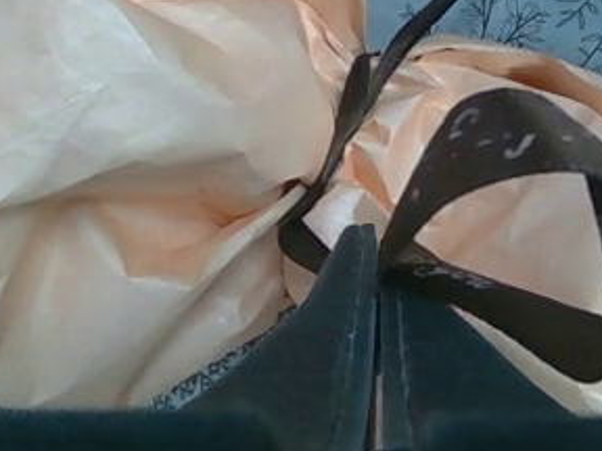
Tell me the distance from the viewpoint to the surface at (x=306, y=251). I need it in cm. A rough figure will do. Around 18 centimeters.
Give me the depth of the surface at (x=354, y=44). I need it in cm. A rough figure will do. Around 21 centimeters.
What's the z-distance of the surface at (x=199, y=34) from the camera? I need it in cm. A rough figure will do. Around 18 centimeters.
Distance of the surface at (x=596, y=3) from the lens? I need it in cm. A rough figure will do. Around 23 centimeters.
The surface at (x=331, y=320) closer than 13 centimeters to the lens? Yes.
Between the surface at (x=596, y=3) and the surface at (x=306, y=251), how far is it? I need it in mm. Around 112 millimeters.
